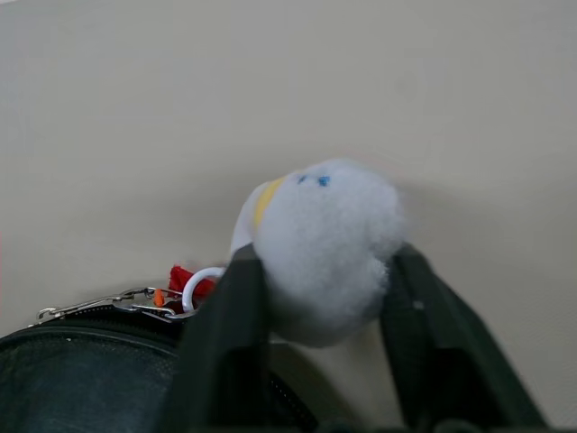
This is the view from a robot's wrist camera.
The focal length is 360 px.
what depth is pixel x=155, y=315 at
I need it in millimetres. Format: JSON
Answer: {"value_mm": 124}
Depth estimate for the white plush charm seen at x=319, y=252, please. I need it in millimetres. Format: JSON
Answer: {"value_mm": 73}
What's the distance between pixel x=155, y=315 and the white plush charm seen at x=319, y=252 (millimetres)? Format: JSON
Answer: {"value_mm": 77}
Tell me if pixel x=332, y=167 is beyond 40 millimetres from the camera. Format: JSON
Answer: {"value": true}
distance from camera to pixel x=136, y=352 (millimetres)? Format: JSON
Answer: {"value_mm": 106}
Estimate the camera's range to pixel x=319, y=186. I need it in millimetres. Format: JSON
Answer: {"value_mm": 79}
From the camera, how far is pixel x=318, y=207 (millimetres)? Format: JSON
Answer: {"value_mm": 76}
